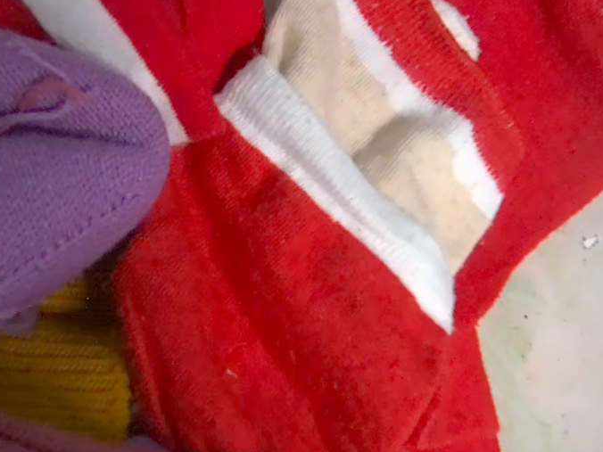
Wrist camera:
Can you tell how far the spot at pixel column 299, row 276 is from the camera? ~12.9 cm
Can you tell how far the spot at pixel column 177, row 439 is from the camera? ~11.7 cm
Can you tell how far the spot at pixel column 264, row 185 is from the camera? ~13.0 cm
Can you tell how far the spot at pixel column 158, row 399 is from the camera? ~11.6 cm
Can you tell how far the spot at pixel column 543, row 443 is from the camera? ~18.3 cm
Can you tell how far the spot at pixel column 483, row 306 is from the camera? ~15.9 cm
